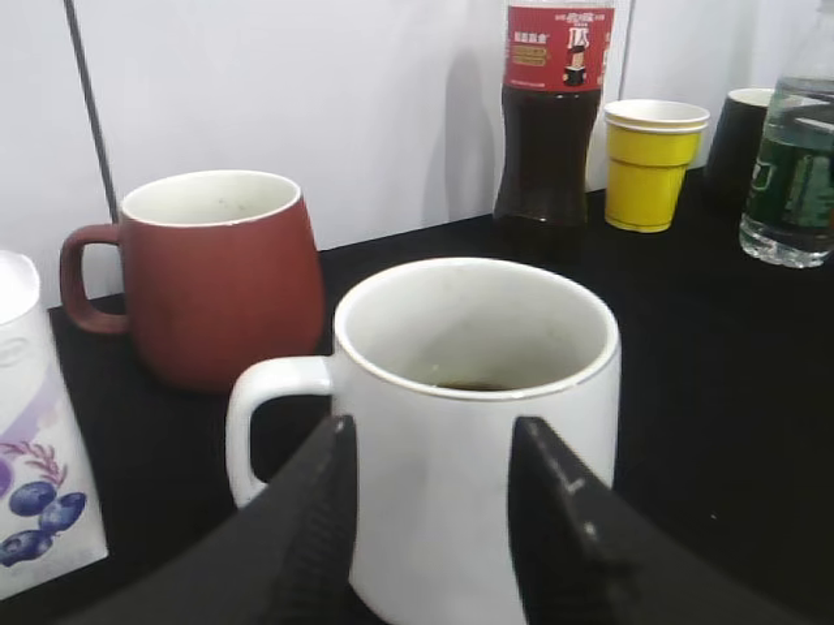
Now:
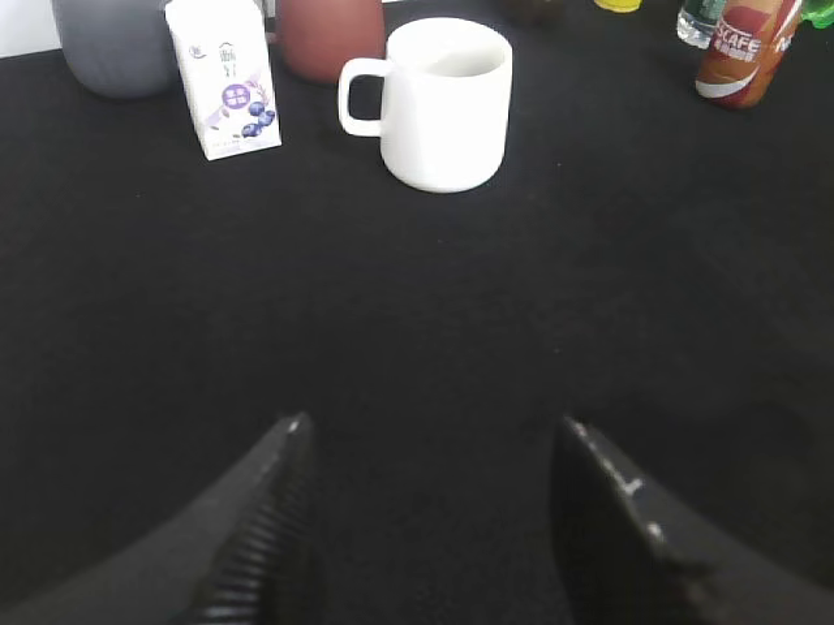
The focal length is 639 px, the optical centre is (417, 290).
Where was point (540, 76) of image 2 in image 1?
hidden
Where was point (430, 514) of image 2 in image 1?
out of view
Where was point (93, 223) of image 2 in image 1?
out of view
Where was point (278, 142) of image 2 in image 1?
[99, 553]
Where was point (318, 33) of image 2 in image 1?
[198, 310]
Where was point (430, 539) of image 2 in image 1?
out of view
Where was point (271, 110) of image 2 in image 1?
[75, 490]
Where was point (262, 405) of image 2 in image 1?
out of view
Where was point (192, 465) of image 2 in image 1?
out of view
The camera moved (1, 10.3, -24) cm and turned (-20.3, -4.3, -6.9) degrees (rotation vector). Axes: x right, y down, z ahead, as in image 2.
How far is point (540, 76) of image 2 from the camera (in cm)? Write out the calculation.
Same point in image 1: hidden, so can't triangulate
Depth by eye ≈ 56.1 cm
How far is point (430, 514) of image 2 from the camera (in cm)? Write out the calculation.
Same point in image 1: out of view, so can't triangulate
Depth by eye ≈ 28.9 cm
